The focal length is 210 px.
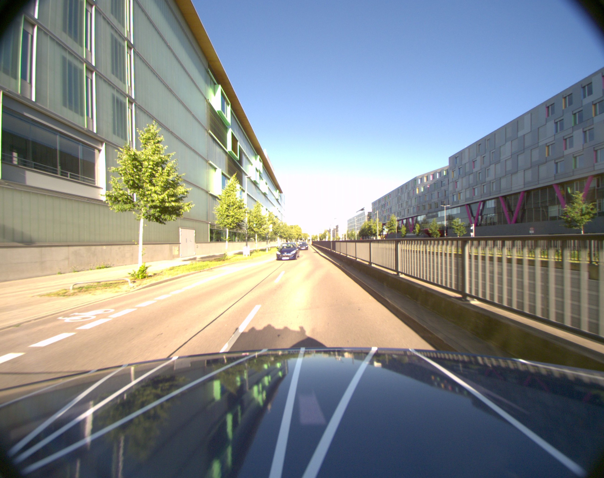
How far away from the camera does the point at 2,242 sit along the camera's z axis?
318 inches

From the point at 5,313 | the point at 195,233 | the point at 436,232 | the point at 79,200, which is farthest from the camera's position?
the point at 436,232

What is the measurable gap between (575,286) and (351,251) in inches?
340

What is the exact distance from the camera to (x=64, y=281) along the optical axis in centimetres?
893

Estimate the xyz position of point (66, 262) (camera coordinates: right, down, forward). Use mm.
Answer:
(-11305, 1020, 10134)

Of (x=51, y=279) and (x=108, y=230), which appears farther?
(x=108, y=230)

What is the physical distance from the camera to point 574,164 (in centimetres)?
3653

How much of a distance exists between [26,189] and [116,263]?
208 inches

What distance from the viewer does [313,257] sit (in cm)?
2324

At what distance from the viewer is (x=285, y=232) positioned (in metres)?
58.5

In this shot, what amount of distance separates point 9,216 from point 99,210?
12.1 ft

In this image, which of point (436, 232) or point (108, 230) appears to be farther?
point (436, 232)

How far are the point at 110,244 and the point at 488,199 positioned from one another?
7227 cm

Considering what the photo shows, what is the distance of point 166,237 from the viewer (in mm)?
17493

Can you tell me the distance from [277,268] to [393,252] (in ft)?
29.1

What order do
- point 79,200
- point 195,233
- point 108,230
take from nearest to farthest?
point 79,200 < point 108,230 < point 195,233

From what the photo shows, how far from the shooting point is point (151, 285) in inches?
346

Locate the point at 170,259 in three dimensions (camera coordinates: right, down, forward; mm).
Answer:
(-11140, 1550, 17858)

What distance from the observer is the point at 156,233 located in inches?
641

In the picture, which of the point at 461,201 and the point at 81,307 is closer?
the point at 81,307

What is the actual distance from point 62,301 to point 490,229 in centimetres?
7196

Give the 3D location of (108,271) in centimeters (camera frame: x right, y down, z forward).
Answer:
(-1088, 165, 1184)

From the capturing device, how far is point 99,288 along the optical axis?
7.96 metres
